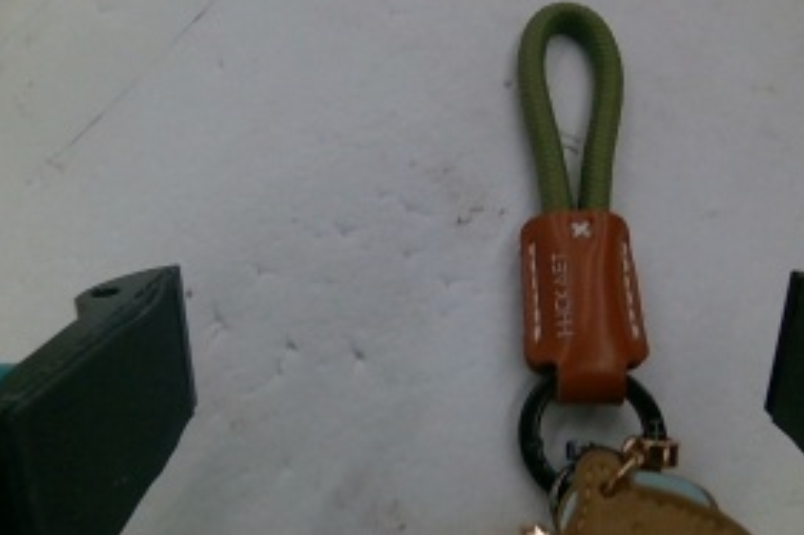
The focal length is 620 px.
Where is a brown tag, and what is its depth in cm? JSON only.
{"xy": [585, 327], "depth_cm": 12.1}
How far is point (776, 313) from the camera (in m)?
0.139
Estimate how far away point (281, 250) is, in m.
0.138
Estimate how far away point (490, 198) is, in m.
0.146
